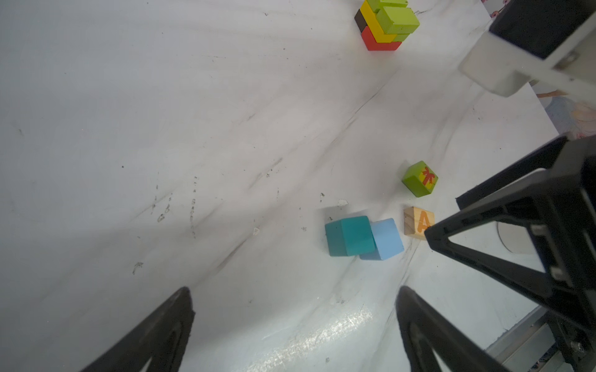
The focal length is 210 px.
object width the teal cube located at (350, 241) - 4.1 centimetres.
the yellow block located at (381, 37) z distance from camera - 30.1 centimetres.
depth to the teal cube located at (350, 241) - 17.9 centimetres.
